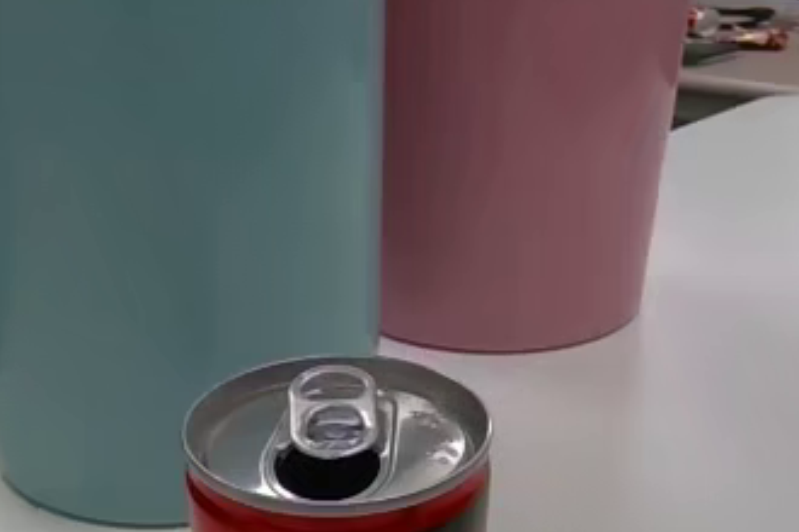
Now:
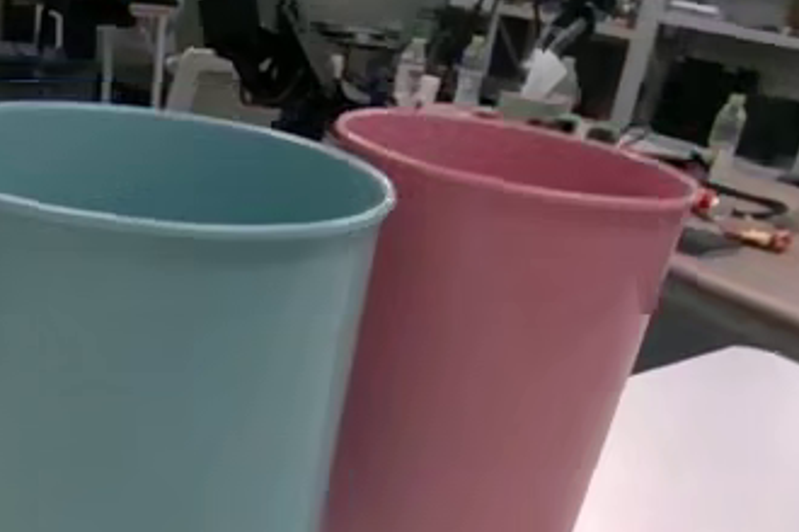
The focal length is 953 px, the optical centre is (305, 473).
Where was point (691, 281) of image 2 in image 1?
[694, 89]
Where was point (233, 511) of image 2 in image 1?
[284, 119]
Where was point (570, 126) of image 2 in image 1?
out of view
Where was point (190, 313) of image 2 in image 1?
out of view
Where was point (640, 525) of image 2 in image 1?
[717, 239]
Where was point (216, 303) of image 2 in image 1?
out of view
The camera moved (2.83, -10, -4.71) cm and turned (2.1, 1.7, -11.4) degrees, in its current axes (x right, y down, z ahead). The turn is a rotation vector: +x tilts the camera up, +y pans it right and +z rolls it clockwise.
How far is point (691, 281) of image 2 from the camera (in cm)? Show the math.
Same point in image 1: (694, 89)
Lens distortion: small
With the camera's turn undone = (694, 89) rotated by (-2.1, -1.7, 11.4) degrees = (720, 212)
Shift in y = 212 - 281 = -69 px
Pixels from centre = 212 - 473 = -261 px
Depth = (focal length × move down - pixels from centre × move ahead) / shift = (953 × (-10) - (-261) × (-4.71)) / (-69) = (-9530 - 1229.31) / (-69) = -10759.31 / (-69) = 155.9 cm
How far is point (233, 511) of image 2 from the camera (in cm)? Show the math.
Same point in image 1: (284, 119)
Lens distortion: small
With the camera's turn undone = (284, 119) rotated by (-2.1, -1.7, 11.4) degrees = (322, 158)
Shift in y = 158 - 511 = -353 px
Pixels from centre = 158 - 473 = -315 px
Depth = (focal length × move down - pixels from centre × move ahead) / shift = (953 × (-10) - (-315) × (-4.71)) / (-353) = (-9530 - 1483.65) / (-353) = -11013.65 / (-353) = 31.2 cm
